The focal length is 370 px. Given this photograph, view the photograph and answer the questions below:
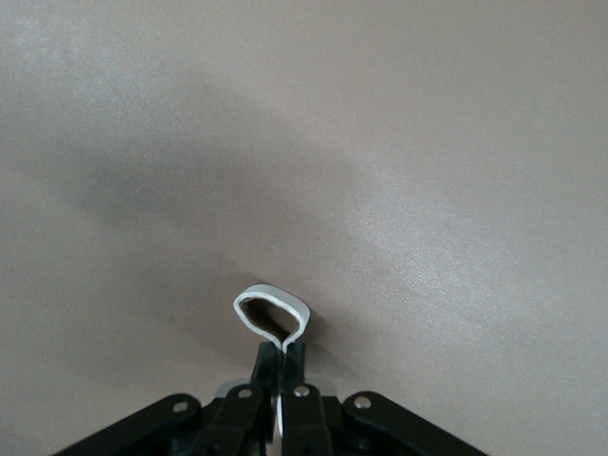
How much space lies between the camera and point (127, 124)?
0.159 meters

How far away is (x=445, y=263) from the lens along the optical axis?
6.44 inches

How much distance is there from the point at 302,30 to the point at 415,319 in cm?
13.6

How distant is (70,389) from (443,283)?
0.175 meters

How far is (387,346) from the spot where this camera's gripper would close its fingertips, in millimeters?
48

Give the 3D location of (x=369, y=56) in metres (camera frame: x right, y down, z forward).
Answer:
(0.027, -0.075, 0.159)

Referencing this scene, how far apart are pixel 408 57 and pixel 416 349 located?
129mm

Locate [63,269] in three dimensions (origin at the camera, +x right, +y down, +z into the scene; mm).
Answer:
(-108, 18, 162)

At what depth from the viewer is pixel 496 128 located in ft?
0.527

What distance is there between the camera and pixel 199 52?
0.519 ft

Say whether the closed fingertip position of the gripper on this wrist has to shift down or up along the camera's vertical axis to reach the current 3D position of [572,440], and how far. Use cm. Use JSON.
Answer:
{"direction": "down", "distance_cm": 3.7}

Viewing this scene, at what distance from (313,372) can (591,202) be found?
0.478 ft

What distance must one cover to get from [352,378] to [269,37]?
0.509 ft

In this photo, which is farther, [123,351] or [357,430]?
[123,351]

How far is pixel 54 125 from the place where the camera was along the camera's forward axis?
0.522 ft

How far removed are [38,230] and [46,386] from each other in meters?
0.071

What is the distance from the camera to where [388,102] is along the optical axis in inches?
6.29

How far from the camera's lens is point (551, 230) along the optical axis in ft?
0.535

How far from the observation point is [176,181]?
0.528 ft

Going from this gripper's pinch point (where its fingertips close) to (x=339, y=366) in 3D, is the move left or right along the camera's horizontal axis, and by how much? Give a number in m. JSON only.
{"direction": "right", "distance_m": 0.026}

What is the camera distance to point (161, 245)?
16.2cm

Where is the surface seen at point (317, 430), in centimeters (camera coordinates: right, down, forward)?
(0.3, 5.0, 9.1)

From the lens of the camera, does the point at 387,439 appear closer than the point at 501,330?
Yes

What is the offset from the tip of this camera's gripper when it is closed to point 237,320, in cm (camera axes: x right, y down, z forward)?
(-2.0, -1.9, 0.0)
